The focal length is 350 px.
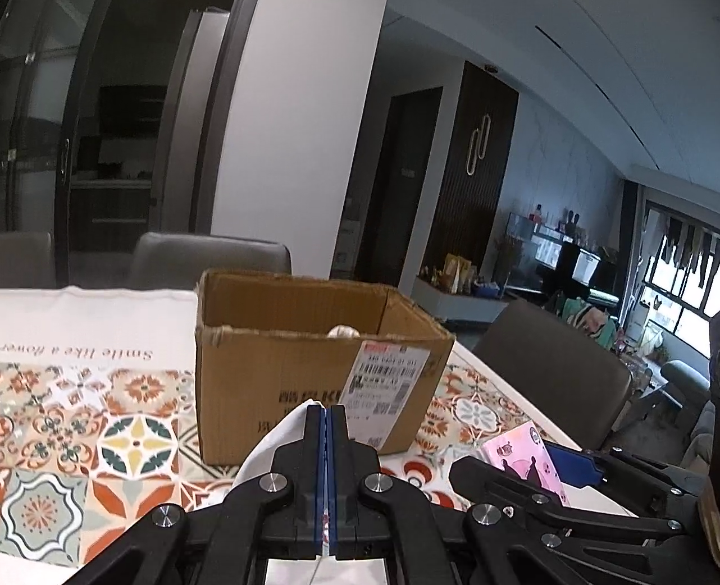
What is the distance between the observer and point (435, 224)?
272.6cm

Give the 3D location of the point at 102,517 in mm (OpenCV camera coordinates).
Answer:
(-208, 180, 177)

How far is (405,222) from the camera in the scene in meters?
3.127

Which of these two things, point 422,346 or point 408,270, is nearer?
point 422,346

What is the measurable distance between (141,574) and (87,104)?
3.924m

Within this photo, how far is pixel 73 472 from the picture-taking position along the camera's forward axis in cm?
20.2

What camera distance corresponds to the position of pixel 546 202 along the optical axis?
315.8 centimetres

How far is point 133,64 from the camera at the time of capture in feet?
7.462

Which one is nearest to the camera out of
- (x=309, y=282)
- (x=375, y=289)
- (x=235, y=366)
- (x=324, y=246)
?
(x=235, y=366)

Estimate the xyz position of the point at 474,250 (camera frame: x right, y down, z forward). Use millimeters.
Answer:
(1020, -389, 2958)

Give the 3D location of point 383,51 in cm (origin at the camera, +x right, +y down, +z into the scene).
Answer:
(27.5, -224.1, 263.2)

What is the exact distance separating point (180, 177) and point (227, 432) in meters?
1.468

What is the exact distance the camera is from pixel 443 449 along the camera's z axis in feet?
1.264

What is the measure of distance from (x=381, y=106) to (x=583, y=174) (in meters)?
2.451

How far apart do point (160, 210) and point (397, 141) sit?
2557mm

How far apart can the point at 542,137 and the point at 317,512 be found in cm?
372.6

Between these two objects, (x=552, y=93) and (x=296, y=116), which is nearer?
(x=296, y=116)

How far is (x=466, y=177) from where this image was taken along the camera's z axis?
8.740ft

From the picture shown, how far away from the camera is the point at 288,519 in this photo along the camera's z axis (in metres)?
0.066

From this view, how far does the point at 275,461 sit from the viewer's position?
0.088m

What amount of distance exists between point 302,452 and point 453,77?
123.31 inches

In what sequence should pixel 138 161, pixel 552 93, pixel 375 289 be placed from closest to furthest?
1. pixel 375 289
2. pixel 552 93
3. pixel 138 161

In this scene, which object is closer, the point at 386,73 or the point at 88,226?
the point at 88,226
